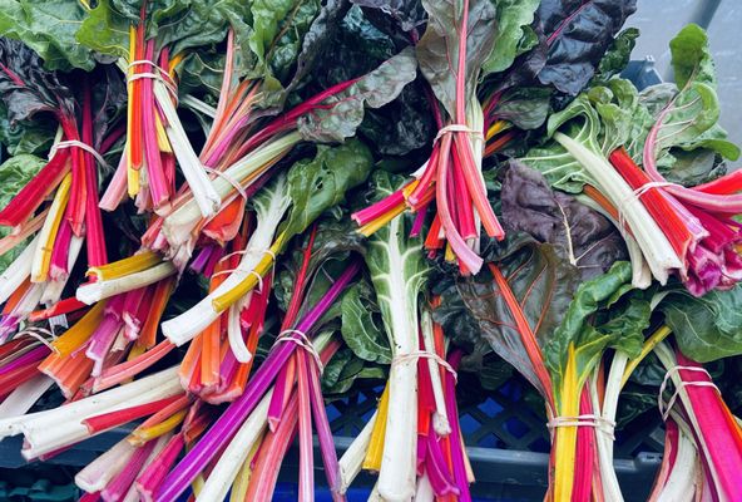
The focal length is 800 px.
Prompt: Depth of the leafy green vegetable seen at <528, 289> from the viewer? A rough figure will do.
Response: 75 centimetres

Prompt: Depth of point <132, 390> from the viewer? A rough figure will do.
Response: 72 centimetres

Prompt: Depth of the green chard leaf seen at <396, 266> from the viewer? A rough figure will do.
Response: 79 centimetres

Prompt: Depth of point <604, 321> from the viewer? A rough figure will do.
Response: 74 centimetres

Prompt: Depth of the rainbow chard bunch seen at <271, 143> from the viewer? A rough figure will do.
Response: 83 centimetres

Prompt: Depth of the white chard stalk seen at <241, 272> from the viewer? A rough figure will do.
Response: 75 centimetres

